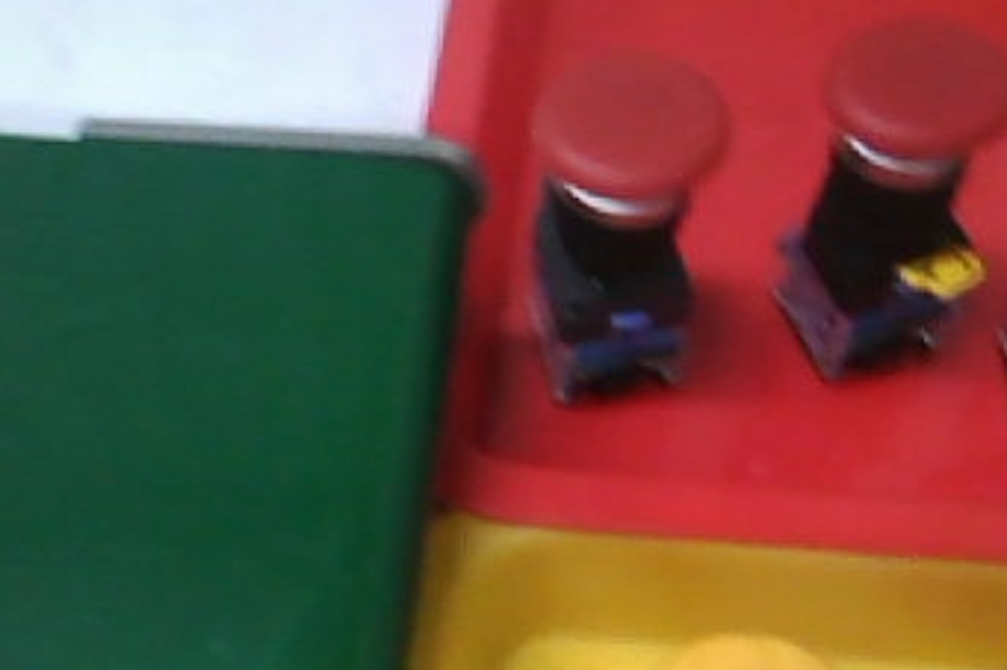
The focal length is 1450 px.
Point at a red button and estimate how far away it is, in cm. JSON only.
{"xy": [630, 128], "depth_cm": 28.0}
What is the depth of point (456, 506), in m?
0.292
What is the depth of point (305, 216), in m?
0.279
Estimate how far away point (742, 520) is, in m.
0.292
